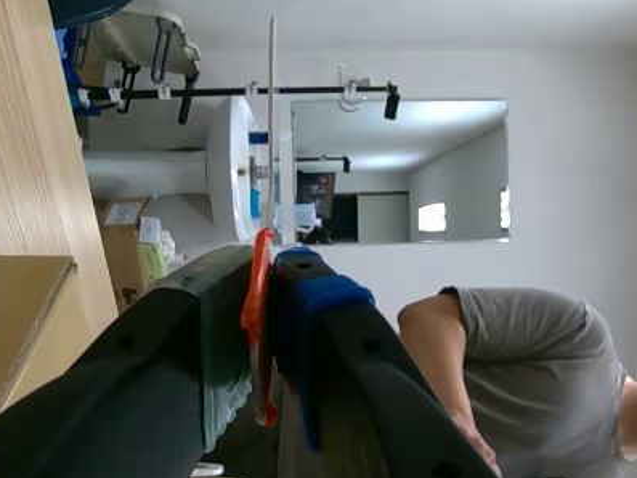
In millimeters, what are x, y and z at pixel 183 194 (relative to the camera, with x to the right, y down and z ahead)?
(-502, -164, 2355)

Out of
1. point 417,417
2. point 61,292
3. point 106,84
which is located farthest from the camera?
point 106,84

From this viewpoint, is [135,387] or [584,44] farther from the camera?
[584,44]

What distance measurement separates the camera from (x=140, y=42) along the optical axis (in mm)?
2074

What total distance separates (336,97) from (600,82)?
3.481ft

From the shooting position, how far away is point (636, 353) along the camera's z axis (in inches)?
98.47

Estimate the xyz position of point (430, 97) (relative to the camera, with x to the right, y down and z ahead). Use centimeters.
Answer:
(44.5, -56.2, 249.4)

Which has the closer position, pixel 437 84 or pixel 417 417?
pixel 417 417

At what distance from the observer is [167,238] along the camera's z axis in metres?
2.15

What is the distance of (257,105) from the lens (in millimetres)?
2475

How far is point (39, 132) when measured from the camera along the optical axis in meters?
0.43

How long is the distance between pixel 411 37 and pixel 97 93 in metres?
1.18

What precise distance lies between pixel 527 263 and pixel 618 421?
1536 mm

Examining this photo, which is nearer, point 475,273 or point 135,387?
point 135,387

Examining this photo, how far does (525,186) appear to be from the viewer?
2.50 meters

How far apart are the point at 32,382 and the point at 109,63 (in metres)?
2.24

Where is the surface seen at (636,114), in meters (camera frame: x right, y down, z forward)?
(1.275, -0.499, 2.496)

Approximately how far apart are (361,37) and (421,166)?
605 millimetres

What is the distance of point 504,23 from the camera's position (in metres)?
2.23

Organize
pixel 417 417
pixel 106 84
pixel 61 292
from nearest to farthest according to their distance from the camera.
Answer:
pixel 417 417
pixel 61 292
pixel 106 84

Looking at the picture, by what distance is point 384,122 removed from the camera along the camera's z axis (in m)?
2.58

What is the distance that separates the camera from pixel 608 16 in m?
2.17

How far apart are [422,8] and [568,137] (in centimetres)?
84.4
